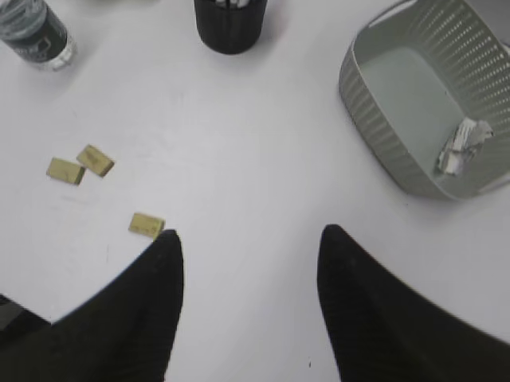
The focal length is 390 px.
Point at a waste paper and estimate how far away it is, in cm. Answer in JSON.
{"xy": [462, 145], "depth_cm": 45.2}
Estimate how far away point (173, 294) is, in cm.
10.6
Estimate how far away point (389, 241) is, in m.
0.453
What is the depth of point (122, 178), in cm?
43.6
